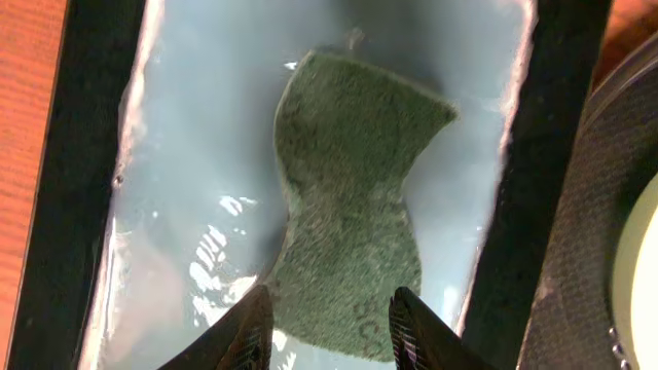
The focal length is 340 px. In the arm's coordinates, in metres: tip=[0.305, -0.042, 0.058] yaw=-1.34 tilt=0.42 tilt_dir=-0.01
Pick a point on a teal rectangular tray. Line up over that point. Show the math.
Teal rectangular tray: at (41, 207)
Where the gripper would land: (318, 264)
Offset right in the picture: about -0.094 m
Offset up in the picture: about 0.025 m
Picture right, in the arm's axes = (cos(yaw), sin(yaw)) = (cos(-1.34), sin(-1.34)) = (0.229, -0.973)
Picture up, in the arm's axes = (-sin(yaw), cos(yaw)) = (0.973, 0.229)
Move = offset right * picture right + offset up * picture up = -0.094 * (0.229, -0.973) + 0.025 * (0.973, 0.229) = (0.003, 0.097) m
Target = tip + move = (0.305, -0.042) + (0.003, 0.097) = (0.308, 0.055) m
Distance to move = sqrt(0.003^2 + 0.097^2) = 0.097 m
Lined up to begin with (within 0.02 m)? 0.097 >= 0.02, so no
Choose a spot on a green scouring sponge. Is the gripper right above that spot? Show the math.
Green scouring sponge: at (350, 185)
Where the gripper would land: (318, 264)
Offset right in the picture: about 0.013 m
Offset up in the picture: about 0.032 m
Picture right, in the arm's axes = (cos(yaw), sin(yaw)) = (cos(-1.34), sin(-1.34)) = (0.229, -0.973)
Picture up, in the arm's axes = (-sin(yaw), cos(yaw)) = (0.973, 0.229)
Move = offset right * picture right + offset up * picture up = 0.013 * (0.229, -0.973) + 0.032 * (0.973, 0.229) = (0.034, -0.005) m
Target = tip + move = (0.305, -0.042) + (0.034, -0.005) = (0.339, -0.047) m
Distance to move = sqrt(0.034^2 + (-0.005)^2) = 0.034 m
Lined up (within 0.02 m)? 0.034 >= 0.02, so no
